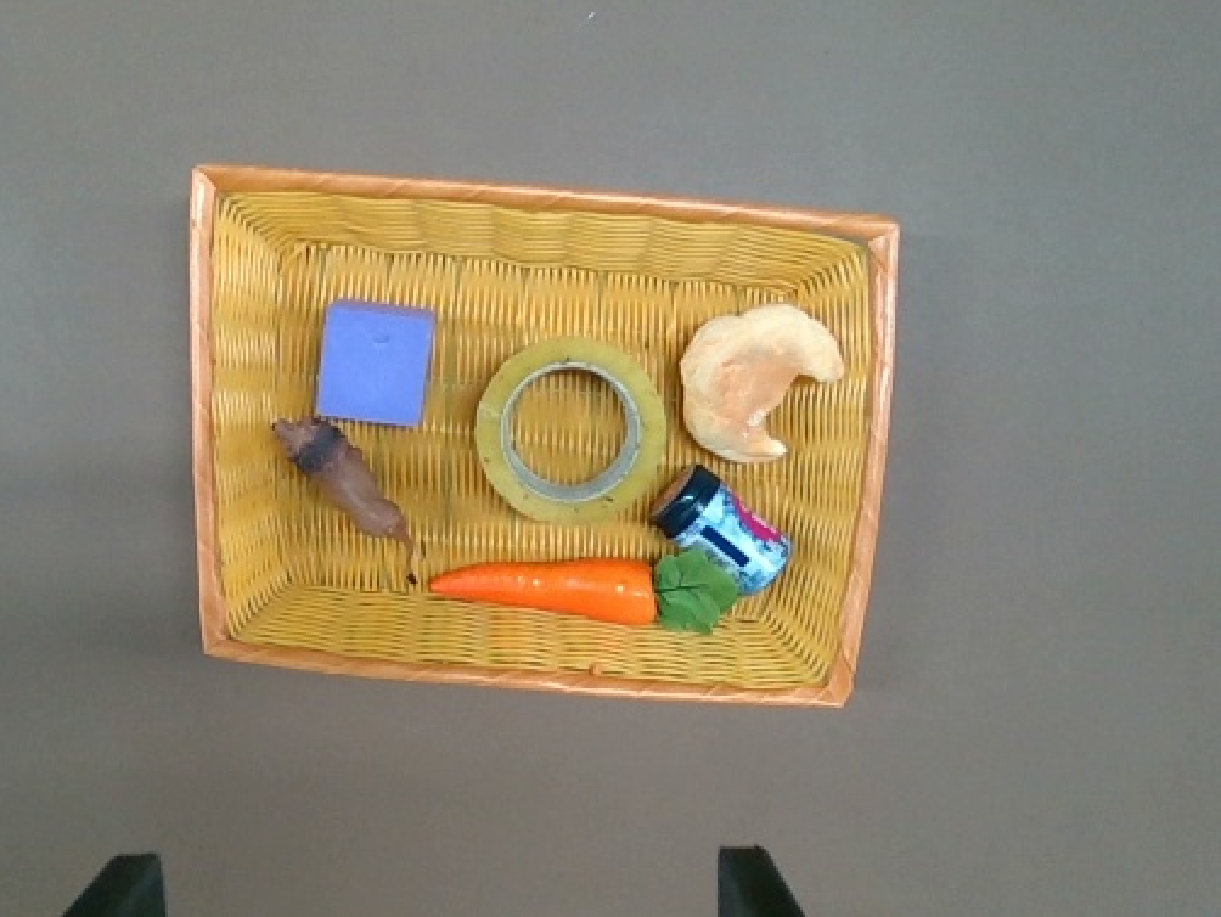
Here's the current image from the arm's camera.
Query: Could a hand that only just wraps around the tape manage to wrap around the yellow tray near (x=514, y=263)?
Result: no
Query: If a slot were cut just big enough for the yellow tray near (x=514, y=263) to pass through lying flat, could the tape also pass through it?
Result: yes
